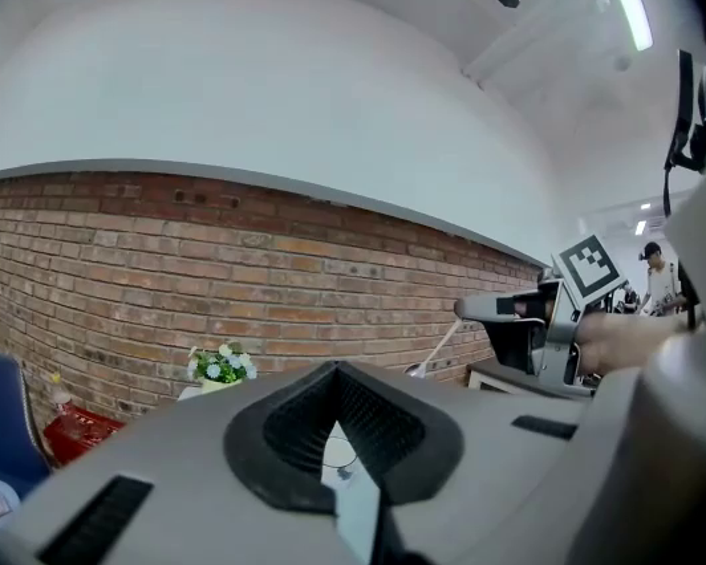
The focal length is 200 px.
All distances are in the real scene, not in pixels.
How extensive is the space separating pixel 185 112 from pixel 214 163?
0.746 ft

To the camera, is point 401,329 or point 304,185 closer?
point 304,185

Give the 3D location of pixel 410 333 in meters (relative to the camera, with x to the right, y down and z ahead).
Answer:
(0.247, 0.219, 0.843)

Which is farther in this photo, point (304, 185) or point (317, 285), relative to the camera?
point (317, 285)

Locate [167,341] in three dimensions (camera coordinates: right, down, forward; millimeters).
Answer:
(-571, 200, 469)

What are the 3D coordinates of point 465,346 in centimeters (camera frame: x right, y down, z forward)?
(60.4, 35.0, 100.7)

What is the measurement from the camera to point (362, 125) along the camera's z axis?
584mm

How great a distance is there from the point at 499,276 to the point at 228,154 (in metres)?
1.510

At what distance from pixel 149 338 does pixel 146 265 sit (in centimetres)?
23.5

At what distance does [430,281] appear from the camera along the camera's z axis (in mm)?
888

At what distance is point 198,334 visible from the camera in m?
0.513

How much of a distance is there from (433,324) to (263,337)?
72.0 cm

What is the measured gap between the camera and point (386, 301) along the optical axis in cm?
79.0

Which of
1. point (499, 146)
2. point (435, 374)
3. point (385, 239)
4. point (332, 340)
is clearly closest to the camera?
point (332, 340)

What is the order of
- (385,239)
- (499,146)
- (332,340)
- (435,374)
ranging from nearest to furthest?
(332,340) < (385,239) < (435,374) < (499,146)

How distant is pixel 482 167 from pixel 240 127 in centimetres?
112.7

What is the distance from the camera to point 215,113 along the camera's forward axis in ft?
1.263

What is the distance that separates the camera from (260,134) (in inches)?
17.65

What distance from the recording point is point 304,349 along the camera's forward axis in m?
0.656

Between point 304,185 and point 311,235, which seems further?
point 311,235

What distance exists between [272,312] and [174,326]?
32.3 cm

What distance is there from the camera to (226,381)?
0.450 metres

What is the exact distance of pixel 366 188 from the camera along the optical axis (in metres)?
0.592
